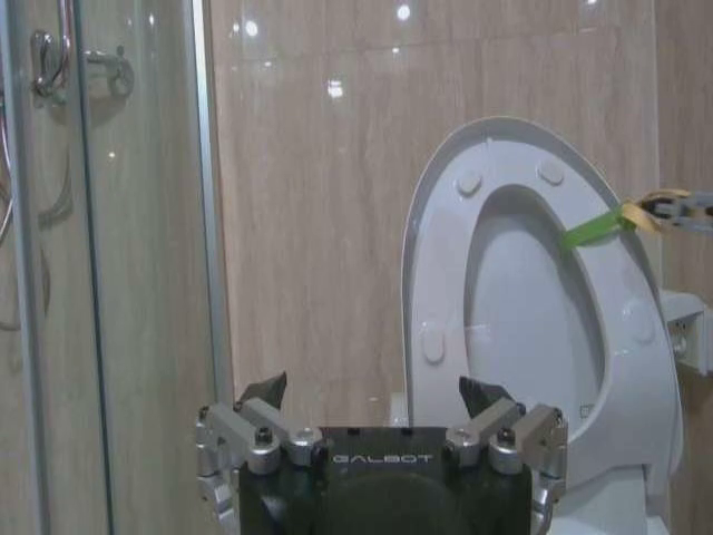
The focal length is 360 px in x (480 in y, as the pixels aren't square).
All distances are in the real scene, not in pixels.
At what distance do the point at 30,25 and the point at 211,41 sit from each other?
1.573 feet

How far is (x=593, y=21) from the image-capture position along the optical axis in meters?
0.845

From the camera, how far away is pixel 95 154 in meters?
0.524

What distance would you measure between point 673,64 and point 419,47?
0.588m

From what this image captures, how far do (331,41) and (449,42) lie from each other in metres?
0.285

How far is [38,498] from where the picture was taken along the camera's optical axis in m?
0.441

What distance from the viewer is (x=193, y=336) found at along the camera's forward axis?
818 millimetres

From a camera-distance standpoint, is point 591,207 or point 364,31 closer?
point 591,207

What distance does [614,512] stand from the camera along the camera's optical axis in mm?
470

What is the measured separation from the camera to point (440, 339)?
0.535 metres

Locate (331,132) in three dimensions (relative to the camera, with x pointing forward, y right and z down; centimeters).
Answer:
(87.3, -6.2, -25.6)

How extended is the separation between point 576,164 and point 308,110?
1.913 ft

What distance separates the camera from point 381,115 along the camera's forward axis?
0.869m

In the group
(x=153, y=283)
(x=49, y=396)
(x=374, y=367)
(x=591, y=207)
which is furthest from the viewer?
(x=374, y=367)

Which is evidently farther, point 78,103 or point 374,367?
point 374,367

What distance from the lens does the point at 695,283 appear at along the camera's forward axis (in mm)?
779

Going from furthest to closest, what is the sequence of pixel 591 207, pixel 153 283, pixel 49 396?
pixel 153 283 > pixel 591 207 > pixel 49 396

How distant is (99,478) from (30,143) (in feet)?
1.209

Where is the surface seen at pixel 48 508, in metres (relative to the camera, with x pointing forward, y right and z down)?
(0.451, -0.382, 0.219)

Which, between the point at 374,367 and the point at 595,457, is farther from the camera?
the point at 374,367

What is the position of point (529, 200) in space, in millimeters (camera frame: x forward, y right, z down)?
(590, 284, -90)

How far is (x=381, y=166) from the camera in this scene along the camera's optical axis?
2.832ft

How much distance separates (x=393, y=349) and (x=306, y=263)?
0.254 meters
